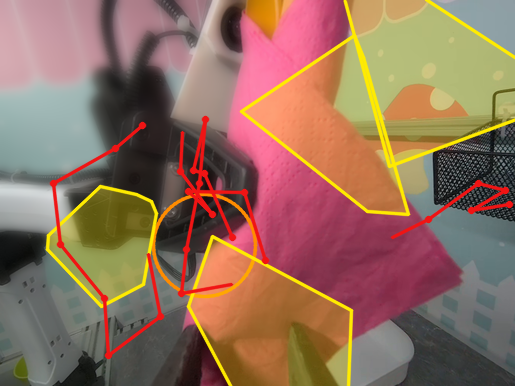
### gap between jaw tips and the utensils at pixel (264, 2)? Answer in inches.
Approximately 4.6 inches

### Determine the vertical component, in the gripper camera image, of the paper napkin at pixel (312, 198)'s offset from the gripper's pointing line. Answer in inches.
Up: 2.1 inches

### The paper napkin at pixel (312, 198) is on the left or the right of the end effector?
Right

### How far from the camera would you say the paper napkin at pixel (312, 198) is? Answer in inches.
Approximately 2.9 inches

